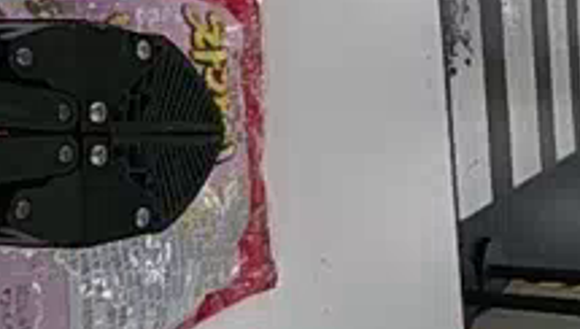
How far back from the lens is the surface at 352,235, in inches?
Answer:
17.2 in.
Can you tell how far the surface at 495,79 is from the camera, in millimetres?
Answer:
2778 mm.
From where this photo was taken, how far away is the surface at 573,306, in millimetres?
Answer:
2031 mm.
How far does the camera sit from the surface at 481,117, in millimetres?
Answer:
2642 mm.
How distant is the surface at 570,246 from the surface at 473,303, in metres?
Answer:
2.159 m.
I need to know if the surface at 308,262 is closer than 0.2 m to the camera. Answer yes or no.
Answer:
No.
